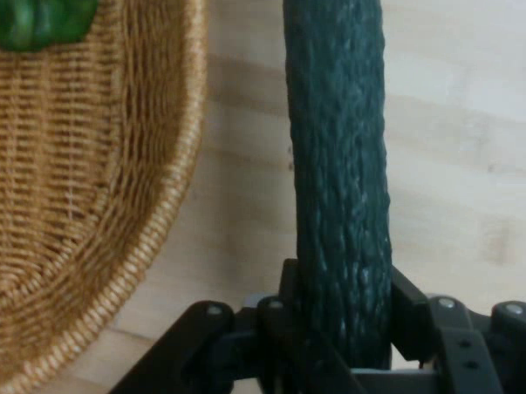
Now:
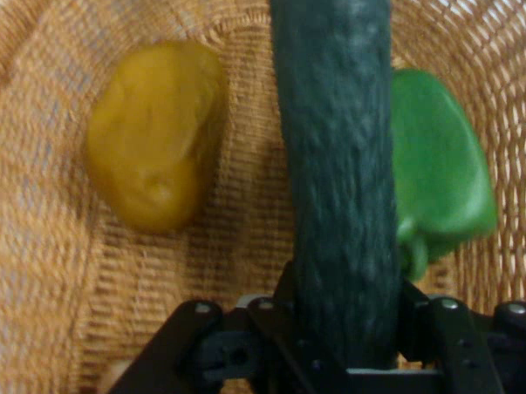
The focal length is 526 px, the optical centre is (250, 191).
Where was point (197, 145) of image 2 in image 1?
out of view
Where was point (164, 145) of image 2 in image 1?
out of view
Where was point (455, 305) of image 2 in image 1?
on the gripper
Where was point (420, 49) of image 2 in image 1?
out of view
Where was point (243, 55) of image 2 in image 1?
out of view
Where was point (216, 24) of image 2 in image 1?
out of view
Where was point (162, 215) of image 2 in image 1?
out of view
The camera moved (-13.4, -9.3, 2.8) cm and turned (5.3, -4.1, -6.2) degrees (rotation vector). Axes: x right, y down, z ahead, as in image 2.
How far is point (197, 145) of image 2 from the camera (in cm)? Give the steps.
Match in image 1: out of view, so can't triangulate
Depth by eye ≈ 21.5 cm
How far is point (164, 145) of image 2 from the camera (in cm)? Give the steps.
Match in image 1: out of view, so can't triangulate
Depth by eye ≈ 21.0 cm
